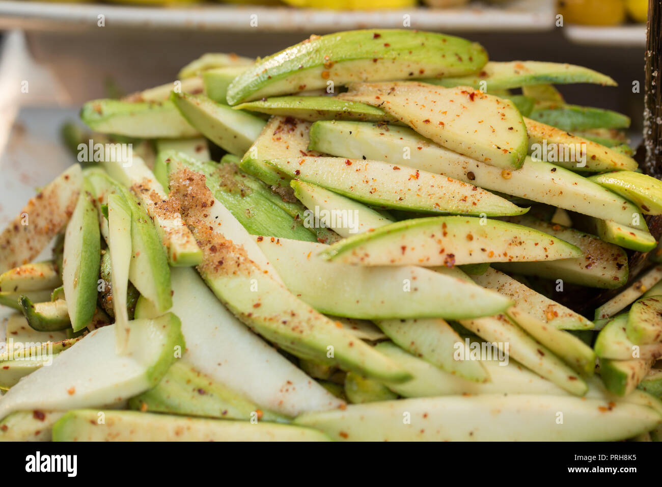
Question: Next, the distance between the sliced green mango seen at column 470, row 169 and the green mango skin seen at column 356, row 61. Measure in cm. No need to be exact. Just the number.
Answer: 6

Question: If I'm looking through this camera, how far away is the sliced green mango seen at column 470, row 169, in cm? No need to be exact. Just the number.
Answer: 22

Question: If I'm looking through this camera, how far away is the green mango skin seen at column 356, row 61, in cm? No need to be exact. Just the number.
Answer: 24

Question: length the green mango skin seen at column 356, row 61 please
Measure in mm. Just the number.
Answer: 86

